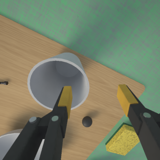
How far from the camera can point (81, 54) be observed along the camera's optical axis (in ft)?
0.706

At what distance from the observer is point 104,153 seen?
0.367 metres

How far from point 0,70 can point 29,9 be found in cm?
13.9

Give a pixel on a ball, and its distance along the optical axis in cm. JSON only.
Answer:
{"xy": [87, 121], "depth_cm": 26.4}

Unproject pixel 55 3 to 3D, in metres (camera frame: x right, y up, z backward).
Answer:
(-0.041, 0.130, -0.179)

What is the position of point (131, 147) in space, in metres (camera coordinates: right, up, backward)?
(0.159, -0.209, -0.312)

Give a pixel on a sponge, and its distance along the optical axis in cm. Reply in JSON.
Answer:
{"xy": [122, 140], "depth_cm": 29.7}

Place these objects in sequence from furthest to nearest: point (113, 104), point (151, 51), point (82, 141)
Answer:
point (82, 141) > point (113, 104) > point (151, 51)

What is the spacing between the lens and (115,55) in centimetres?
21.4

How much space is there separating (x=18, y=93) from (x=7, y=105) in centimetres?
5.1

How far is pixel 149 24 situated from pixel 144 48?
0.044 metres

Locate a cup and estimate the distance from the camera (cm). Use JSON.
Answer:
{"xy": [57, 78], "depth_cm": 21.3}

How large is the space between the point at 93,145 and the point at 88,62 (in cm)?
28.5

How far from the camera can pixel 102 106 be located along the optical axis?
272 mm

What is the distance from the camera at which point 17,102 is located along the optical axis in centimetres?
27.0

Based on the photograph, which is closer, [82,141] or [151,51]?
[151,51]

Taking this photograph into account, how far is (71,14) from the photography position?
185mm

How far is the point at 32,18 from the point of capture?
19.0cm

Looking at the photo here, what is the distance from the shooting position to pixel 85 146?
346 mm

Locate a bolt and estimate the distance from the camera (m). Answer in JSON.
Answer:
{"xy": [4, 83], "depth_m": 0.238}
